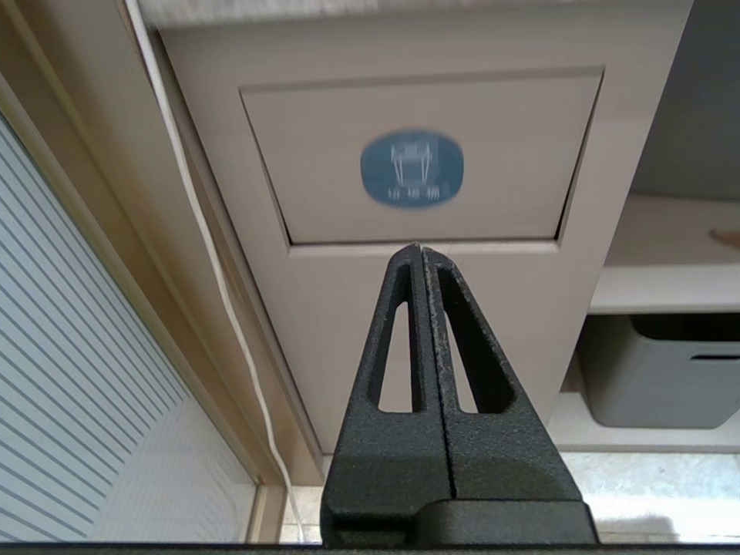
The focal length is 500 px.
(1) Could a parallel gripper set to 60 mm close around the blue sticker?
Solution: Nope.
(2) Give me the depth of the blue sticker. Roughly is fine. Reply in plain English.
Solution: The blue sticker sits about 472 mm away.
